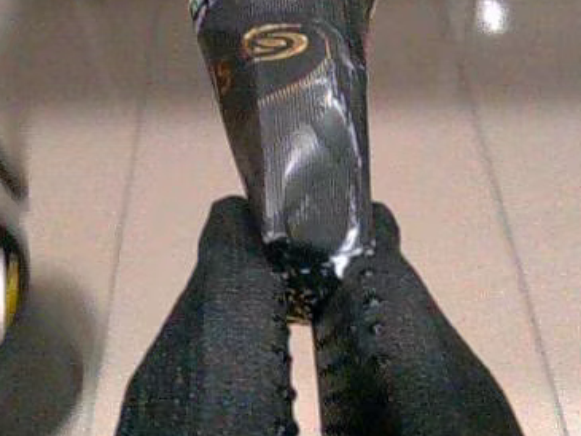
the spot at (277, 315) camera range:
71 mm.
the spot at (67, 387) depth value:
823 mm.
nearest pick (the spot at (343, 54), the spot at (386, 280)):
The spot at (386, 280).
